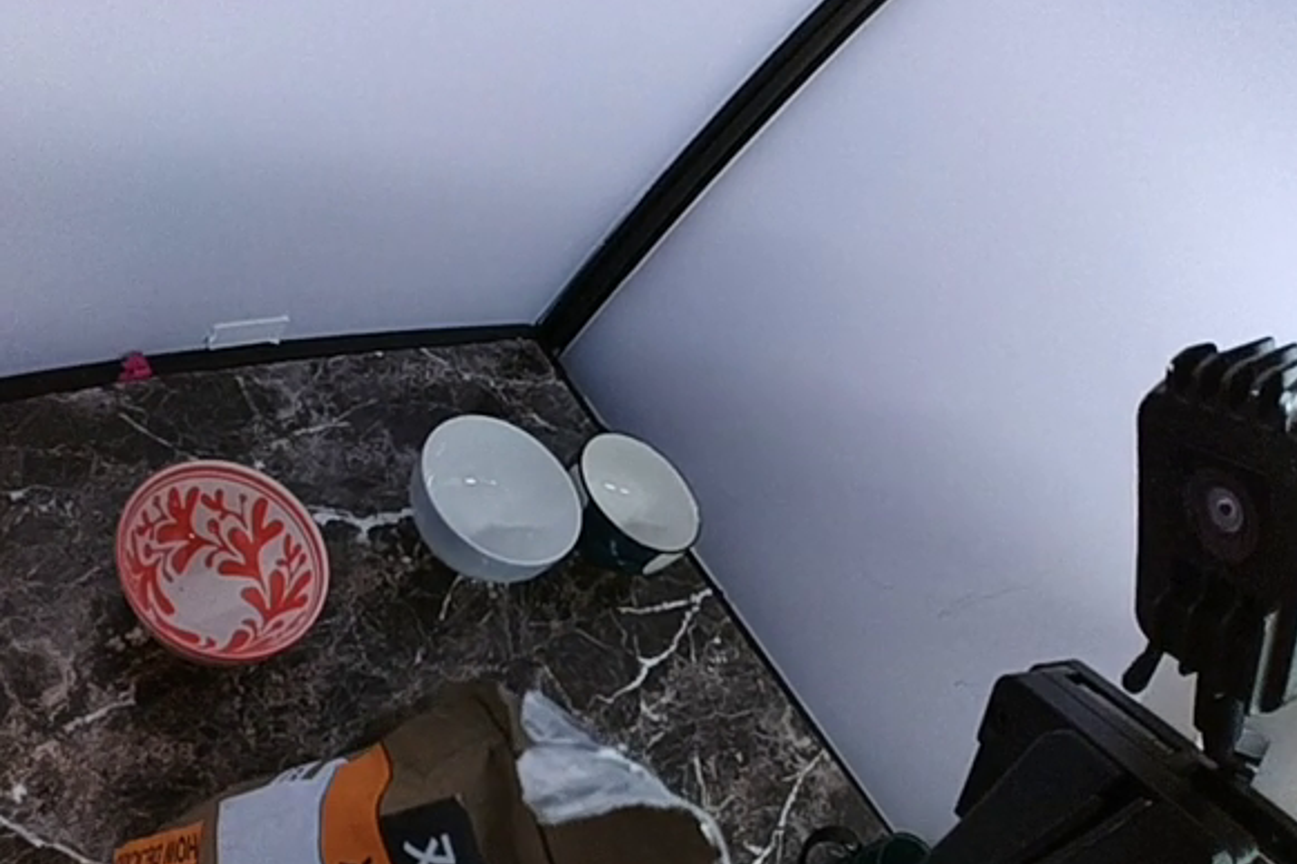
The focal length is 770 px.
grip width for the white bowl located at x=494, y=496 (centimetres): 11
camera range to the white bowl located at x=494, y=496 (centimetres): 52
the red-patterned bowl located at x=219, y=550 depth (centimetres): 37
